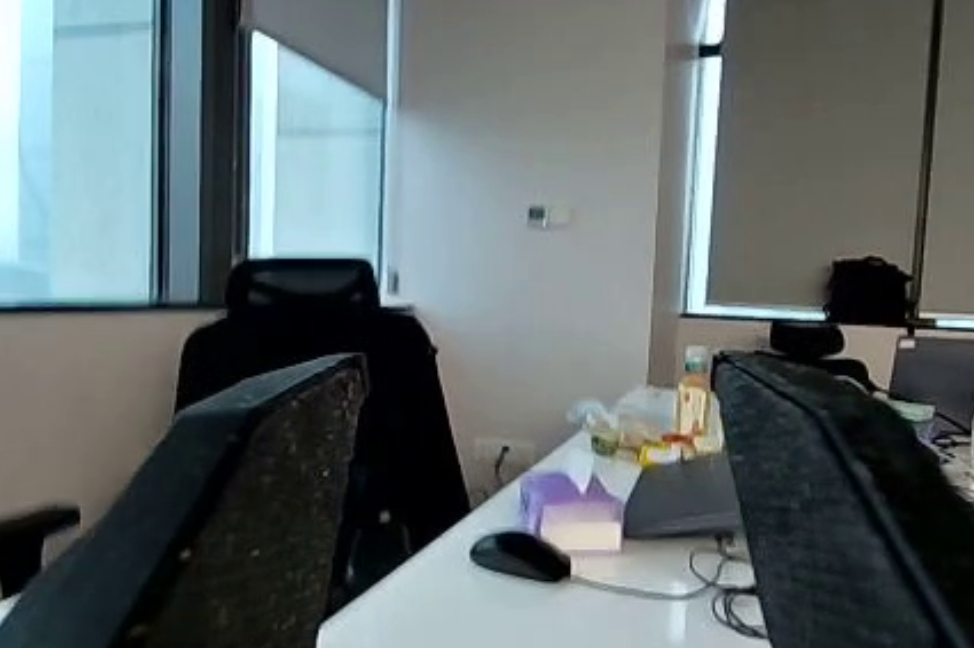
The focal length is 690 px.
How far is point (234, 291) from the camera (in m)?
1.398
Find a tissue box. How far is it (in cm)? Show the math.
Position in the image: (576, 520)
Edges: (521, 512), (622, 512)
Span in the image = 622 − 521 = 101 px
Real span ≈ 10.9 cm
Depth = focal length × real span / span in the image = 690 × 10.9 / 101 = 74.5 cm
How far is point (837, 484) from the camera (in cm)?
6.6
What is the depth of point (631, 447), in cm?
115.9
